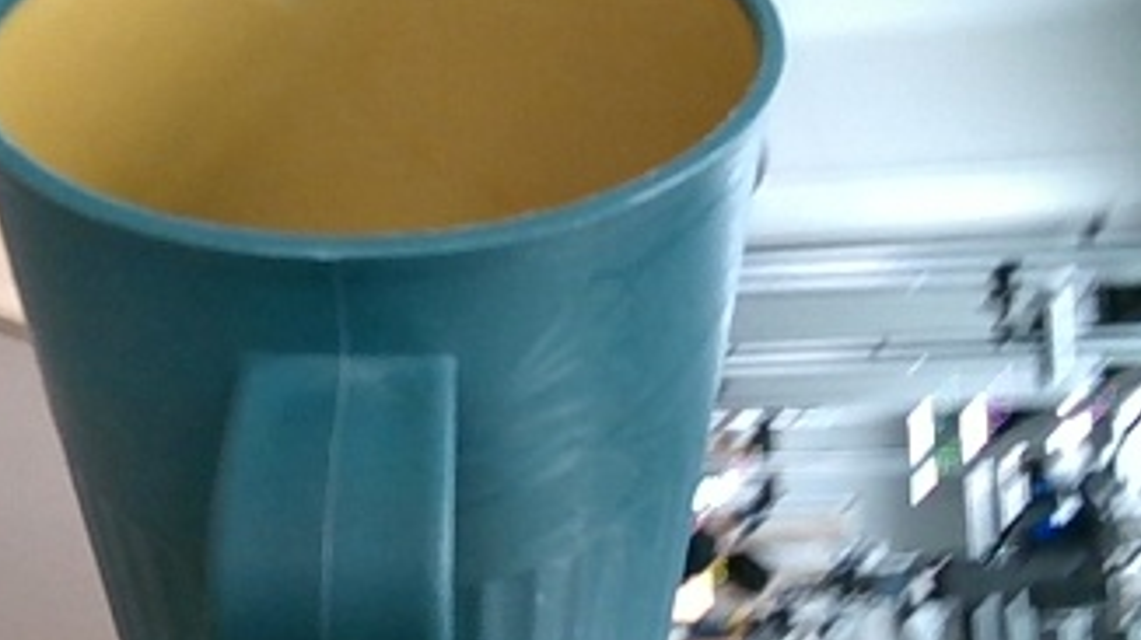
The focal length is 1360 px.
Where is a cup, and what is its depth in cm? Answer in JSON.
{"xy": [379, 299], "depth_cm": 9.8}
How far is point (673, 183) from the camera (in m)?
0.10
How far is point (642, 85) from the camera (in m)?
0.15
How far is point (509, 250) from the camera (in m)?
0.10
